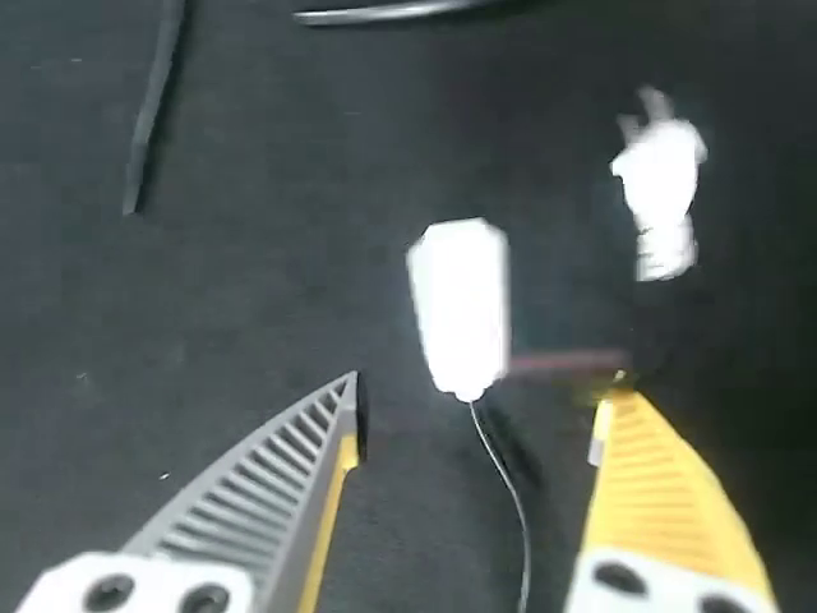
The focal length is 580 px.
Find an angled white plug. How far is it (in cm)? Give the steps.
Position in the image: (656, 166)
Edges: (646, 279), (664, 95)
Span in the image = sqrt((664 - 646)**2 + (279 - 95)**2) = 185 px
Real span ~ 5.8 cm
Depth = focal length * real span / span in the image = 580 * 5.8 / 185 = 18.2 cm
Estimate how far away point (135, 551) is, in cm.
7.8
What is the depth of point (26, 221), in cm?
21.1
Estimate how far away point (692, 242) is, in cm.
18.9
